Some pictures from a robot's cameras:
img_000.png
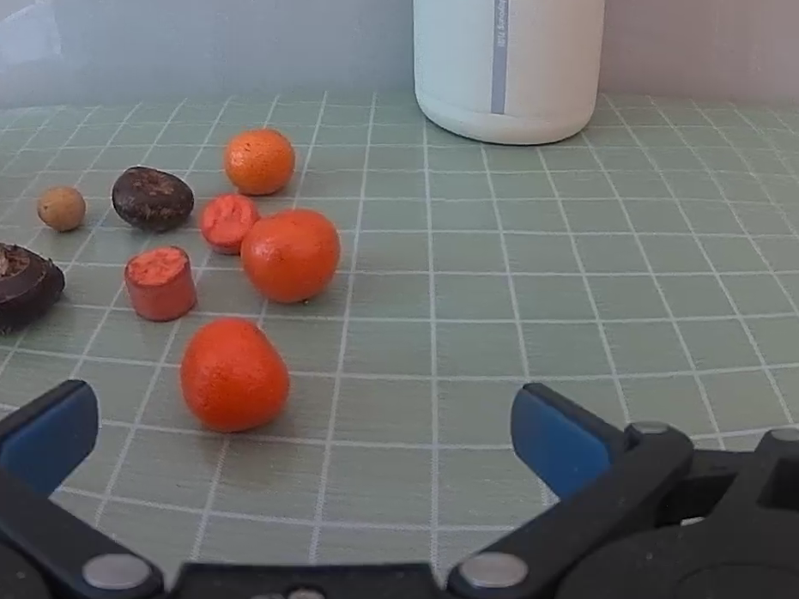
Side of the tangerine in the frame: left.
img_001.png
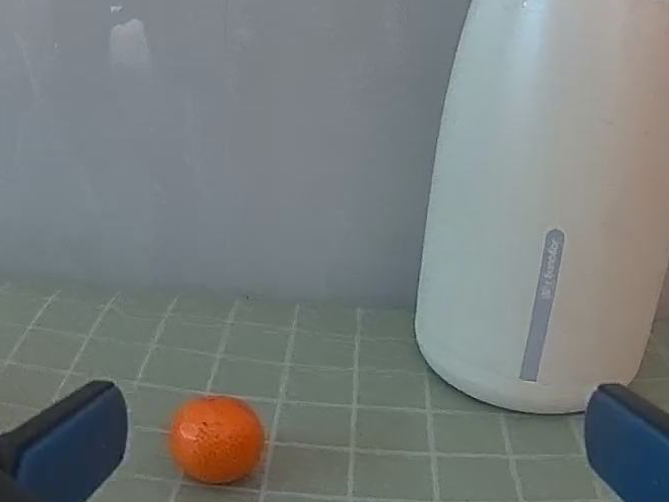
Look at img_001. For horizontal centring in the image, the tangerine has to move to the right.
